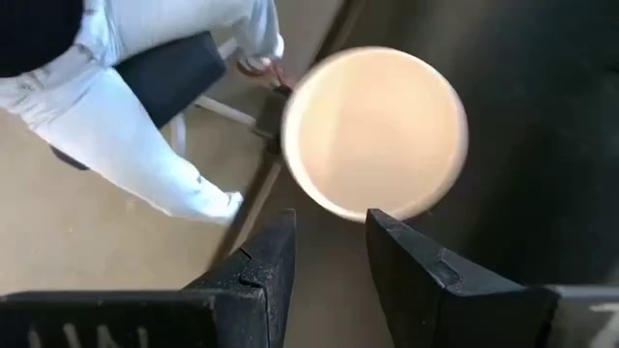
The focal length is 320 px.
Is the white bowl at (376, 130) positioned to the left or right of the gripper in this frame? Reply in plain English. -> It's right for the white bowl at (376, 130).
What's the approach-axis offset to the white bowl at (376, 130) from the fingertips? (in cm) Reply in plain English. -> Roughly 22.2 centimetres ahead of the tips.
